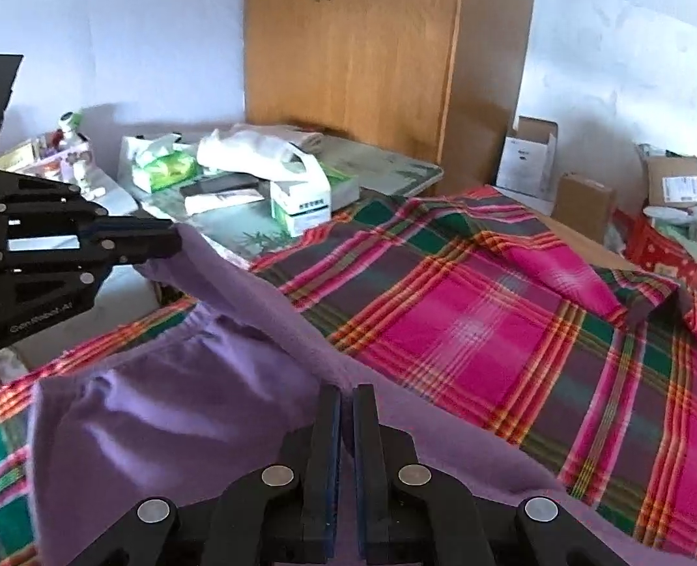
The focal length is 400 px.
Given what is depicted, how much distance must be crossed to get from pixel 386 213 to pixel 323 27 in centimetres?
82.9

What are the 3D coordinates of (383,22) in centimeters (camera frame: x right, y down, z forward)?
(8.7, -66.1, 86.1)

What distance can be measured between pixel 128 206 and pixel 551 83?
133.0 cm

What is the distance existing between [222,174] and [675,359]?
0.91 metres

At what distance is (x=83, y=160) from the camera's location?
2.551 feet

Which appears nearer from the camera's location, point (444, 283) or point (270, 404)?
point (270, 404)

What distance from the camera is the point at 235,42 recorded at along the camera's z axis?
121.5cm

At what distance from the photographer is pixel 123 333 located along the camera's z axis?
12.39 inches

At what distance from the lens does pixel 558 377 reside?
292 mm

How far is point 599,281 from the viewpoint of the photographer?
0.38m

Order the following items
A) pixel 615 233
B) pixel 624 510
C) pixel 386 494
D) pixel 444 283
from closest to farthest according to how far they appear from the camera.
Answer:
pixel 386 494
pixel 624 510
pixel 444 283
pixel 615 233

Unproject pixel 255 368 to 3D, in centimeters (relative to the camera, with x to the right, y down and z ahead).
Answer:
(-6.5, 6.0, 27.3)

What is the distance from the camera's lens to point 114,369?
0.837 feet

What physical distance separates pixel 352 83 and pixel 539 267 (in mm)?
843

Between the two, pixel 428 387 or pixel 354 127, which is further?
pixel 354 127

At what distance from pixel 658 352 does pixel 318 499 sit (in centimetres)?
40.4

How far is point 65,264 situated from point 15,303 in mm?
34

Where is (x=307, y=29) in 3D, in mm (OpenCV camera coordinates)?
(-123, -752, 1016)

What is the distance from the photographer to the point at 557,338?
0.33m

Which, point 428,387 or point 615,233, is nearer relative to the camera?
point 428,387

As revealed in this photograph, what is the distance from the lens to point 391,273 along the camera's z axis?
0.39 metres

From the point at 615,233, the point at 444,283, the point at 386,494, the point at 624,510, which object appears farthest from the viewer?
the point at 615,233

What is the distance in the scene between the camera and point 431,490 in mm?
70
